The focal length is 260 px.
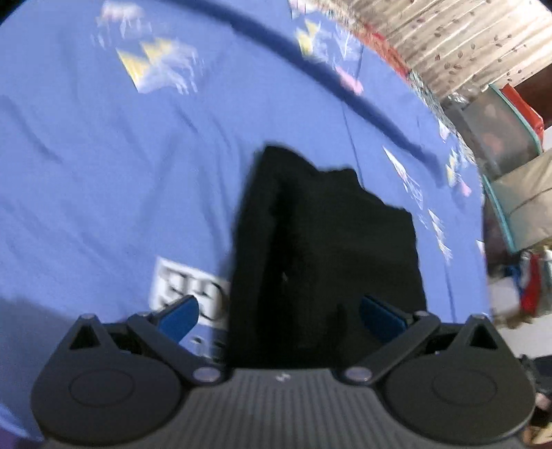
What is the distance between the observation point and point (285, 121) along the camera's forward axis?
300 millimetres

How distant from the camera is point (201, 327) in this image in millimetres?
145

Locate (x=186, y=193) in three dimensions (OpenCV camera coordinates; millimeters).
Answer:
(-69, -32, 173)

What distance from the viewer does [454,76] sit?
0.982 meters

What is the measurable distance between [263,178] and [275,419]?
0.183m

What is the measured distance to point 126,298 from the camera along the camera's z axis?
12.2 cm

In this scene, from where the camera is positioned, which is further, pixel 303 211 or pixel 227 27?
pixel 227 27

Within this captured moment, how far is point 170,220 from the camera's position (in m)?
0.159

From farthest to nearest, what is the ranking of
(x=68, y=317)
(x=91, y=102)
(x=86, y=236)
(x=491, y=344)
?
(x=91, y=102)
(x=86, y=236)
(x=68, y=317)
(x=491, y=344)

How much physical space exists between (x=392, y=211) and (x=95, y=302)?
0.272 m

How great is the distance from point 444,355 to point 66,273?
0.565 feet

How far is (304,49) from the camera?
1.252 feet

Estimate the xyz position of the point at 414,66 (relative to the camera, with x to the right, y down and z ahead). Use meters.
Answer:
(0.714, -0.930, 1.030)

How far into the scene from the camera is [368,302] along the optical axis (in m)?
0.128

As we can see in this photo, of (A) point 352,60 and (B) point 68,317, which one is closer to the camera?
(B) point 68,317

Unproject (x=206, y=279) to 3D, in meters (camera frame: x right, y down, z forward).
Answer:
(-0.049, 0.027, 0.160)

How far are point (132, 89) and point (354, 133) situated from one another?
371 millimetres

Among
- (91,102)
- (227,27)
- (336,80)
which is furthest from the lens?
(336,80)

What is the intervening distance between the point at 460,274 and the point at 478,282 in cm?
19.6

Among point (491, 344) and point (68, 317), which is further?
point (68, 317)

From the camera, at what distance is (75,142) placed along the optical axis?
0.126 metres

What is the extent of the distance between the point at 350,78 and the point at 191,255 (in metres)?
0.473

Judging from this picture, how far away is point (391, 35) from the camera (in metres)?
0.907
